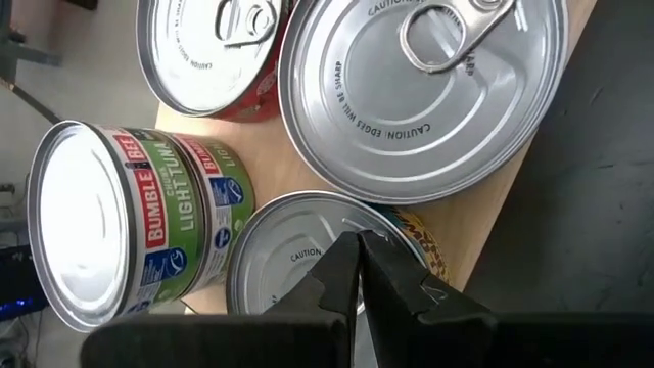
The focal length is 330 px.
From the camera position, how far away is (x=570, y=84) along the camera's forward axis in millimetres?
222

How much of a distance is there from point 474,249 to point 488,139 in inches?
2.01

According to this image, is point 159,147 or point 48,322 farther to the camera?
point 48,322

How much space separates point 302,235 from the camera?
126 mm

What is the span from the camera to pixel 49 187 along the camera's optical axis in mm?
140

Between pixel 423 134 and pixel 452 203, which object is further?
pixel 452 203

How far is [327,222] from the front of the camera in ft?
0.395

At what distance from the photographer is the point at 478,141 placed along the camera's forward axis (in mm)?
89

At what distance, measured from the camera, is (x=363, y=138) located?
10.6cm

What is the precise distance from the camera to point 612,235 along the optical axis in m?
0.216

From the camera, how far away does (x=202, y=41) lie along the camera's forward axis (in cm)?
13.8

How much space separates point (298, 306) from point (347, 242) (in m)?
0.037

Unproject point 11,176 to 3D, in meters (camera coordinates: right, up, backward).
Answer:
(-2.528, 0.086, -2.606)

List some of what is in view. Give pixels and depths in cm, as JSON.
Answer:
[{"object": "silver-topped tin", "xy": [306, 255], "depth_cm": 12.7}, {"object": "green-labelled tin", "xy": [133, 225], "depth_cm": 11.3}]

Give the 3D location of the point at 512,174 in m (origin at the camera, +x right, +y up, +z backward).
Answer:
(0.064, 0.005, -0.115)

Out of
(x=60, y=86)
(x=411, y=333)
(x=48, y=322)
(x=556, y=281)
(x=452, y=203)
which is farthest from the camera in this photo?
(x=48, y=322)

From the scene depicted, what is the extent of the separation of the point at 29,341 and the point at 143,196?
3662 millimetres

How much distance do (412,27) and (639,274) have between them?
233 mm
